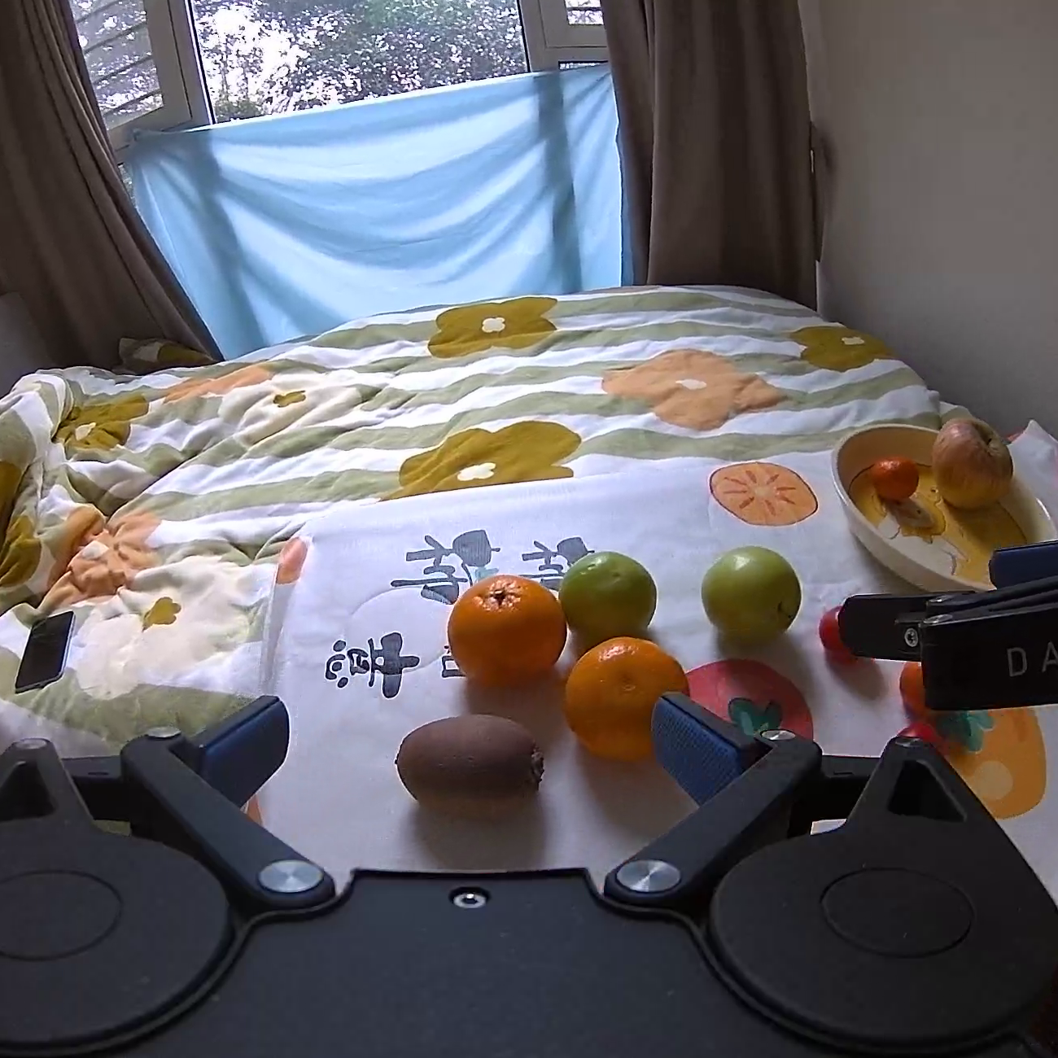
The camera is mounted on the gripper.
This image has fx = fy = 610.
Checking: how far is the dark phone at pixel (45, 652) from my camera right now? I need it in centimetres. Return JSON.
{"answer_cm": 64.5}

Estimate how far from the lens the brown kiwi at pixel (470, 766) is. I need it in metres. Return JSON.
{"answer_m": 0.245}

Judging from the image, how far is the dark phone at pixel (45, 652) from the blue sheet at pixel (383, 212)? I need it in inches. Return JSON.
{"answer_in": 51.7}

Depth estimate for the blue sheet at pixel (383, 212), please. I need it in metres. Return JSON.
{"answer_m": 1.385}

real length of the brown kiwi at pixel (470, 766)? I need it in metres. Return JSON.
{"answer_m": 0.064}

